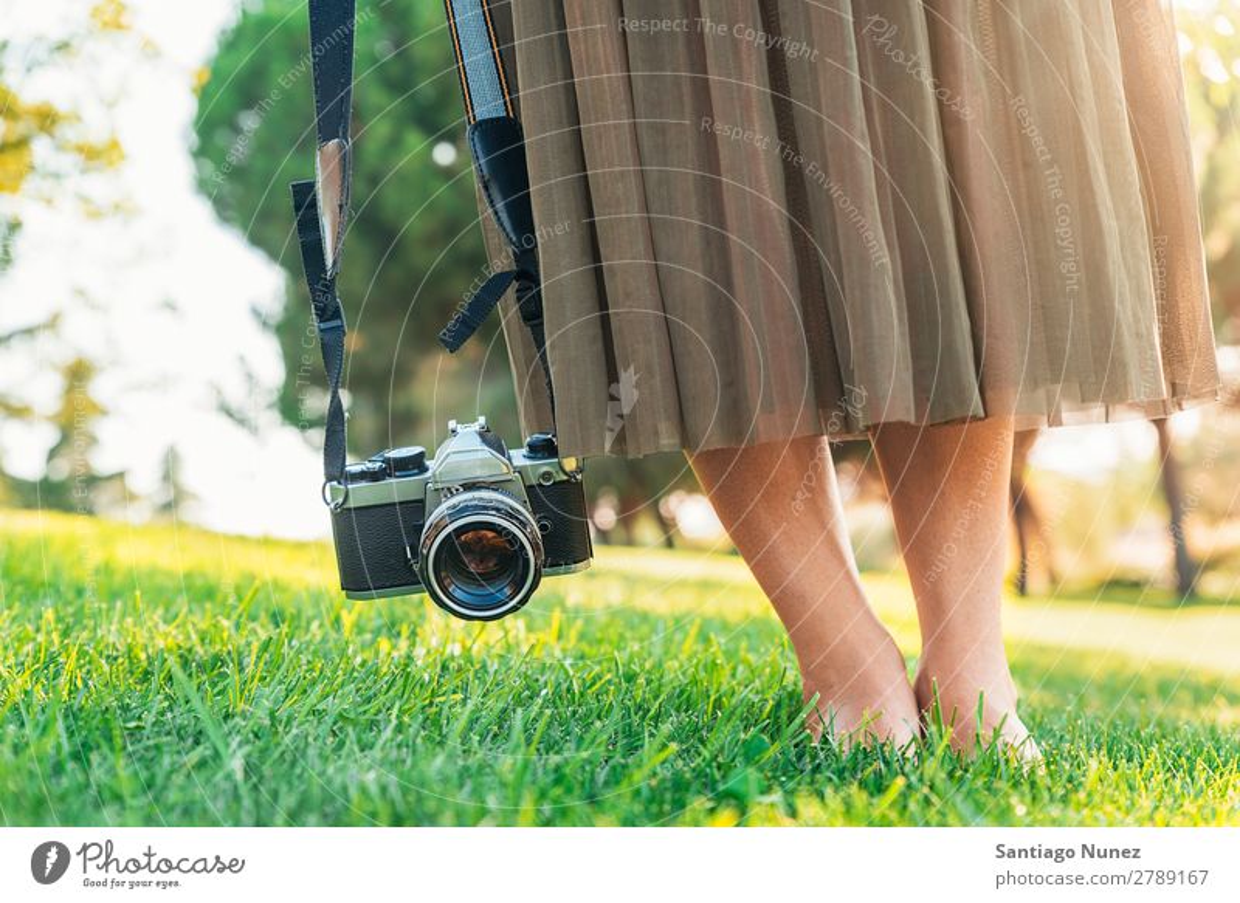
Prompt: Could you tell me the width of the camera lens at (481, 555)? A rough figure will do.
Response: 6 centimetres

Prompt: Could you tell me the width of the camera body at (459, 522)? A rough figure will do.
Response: 13 centimetres

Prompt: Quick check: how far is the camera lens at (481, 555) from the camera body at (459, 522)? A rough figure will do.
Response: 3 centimetres

